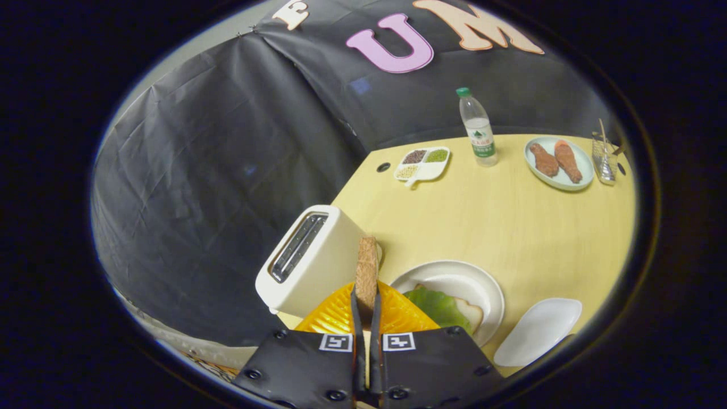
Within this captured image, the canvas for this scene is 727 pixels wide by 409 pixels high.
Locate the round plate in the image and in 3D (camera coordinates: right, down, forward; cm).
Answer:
[488, 289], at (17.5, 13.1, 20.8)

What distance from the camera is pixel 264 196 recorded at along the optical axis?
0.715 metres

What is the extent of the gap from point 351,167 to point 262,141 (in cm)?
46.5

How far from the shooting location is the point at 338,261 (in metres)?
0.281

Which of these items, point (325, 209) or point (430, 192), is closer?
point (325, 209)

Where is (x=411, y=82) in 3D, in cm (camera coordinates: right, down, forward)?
(15.2, -53.2, 49.7)

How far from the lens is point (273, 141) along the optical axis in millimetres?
706

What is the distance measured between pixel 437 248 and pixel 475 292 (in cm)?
12.9

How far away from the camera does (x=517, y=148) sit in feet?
1.184

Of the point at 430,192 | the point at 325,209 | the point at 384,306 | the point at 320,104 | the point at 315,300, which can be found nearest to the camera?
the point at 384,306

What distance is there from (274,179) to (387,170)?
490 mm

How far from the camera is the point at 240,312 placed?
62.0cm

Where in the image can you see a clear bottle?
(476, 127)

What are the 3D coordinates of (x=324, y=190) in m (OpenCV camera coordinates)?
(-0.216, -0.118, 0.885)

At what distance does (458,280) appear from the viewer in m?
0.251

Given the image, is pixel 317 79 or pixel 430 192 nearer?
pixel 430 192

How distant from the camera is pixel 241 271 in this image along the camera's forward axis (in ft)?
2.133

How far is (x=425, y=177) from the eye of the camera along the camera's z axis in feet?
1.521

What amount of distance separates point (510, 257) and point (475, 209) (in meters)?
0.138
